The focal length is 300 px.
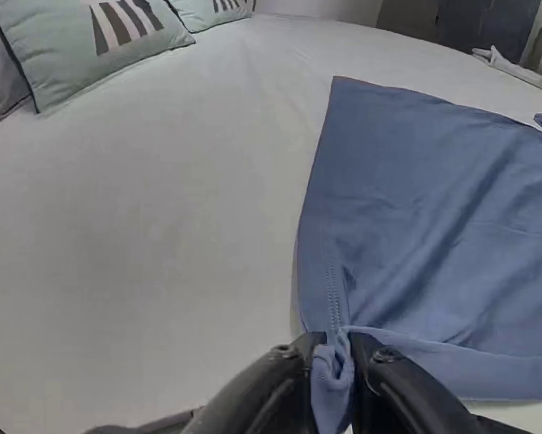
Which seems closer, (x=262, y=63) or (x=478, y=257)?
(x=478, y=257)

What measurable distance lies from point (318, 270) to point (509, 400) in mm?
138

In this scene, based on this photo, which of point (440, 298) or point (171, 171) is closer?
point (440, 298)

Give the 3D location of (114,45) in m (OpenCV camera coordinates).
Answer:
(-0.288, -0.284, 0.422)

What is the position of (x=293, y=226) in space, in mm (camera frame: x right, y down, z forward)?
(15, 6, 206)

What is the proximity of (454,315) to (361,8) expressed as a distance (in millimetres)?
2863

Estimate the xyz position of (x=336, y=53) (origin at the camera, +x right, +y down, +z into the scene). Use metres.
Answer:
(0.133, -0.373, 0.597)

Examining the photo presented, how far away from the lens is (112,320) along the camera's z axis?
6.14 inches

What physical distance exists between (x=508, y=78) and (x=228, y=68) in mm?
991

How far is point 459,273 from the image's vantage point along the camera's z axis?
166 millimetres

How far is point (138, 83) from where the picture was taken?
0.42 metres

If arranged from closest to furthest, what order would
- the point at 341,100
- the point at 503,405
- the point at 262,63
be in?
the point at 503,405 → the point at 341,100 → the point at 262,63

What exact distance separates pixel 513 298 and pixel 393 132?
0.709 feet

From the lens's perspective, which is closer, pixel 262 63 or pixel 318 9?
pixel 262 63

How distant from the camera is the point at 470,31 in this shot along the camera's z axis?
199.6 cm

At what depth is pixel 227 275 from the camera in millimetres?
177

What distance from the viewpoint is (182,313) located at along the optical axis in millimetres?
162

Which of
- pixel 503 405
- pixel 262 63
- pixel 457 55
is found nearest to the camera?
pixel 503 405

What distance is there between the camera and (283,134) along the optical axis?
0.996 feet

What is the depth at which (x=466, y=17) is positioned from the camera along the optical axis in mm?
1927

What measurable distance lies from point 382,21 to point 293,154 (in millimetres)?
1849

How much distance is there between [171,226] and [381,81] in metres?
0.44

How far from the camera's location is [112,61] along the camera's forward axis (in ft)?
1.42
